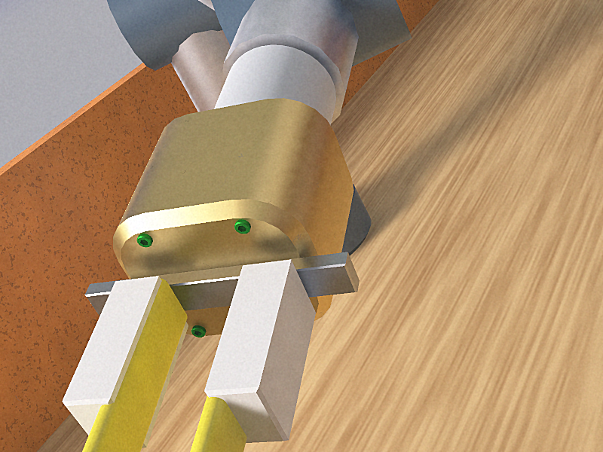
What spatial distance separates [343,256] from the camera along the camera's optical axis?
0.892 feet

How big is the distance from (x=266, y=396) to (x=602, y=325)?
235 millimetres

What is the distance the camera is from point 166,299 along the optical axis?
11.26 inches

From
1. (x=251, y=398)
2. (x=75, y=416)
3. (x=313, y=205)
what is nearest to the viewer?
(x=251, y=398)

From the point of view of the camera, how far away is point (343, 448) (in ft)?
1.411

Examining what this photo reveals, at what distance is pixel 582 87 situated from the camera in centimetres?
67.9

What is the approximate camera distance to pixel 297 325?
0.268m

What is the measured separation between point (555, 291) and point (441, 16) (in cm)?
66.5

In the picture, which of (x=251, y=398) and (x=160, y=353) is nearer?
(x=251, y=398)

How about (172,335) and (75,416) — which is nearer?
(75,416)

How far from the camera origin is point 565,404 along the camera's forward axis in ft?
1.262

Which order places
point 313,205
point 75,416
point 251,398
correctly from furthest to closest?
1. point 313,205
2. point 75,416
3. point 251,398

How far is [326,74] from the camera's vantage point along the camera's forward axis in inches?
14.09

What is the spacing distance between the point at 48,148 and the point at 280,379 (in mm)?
418

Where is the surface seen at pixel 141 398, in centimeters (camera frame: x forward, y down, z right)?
(26.4, 5.1, -4.7)

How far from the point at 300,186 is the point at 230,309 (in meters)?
0.047

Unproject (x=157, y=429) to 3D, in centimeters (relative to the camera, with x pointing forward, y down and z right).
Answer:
(52.9, 11.9, -8.5)

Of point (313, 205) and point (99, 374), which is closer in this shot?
point (99, 374)

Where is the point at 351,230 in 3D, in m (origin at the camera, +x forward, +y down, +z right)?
(0.607, 0.003, 0.034)

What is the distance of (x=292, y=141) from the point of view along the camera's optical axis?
0.294 metres

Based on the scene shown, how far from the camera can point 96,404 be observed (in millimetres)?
252

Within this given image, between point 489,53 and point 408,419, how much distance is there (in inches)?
20.33

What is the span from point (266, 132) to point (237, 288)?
0.057 m
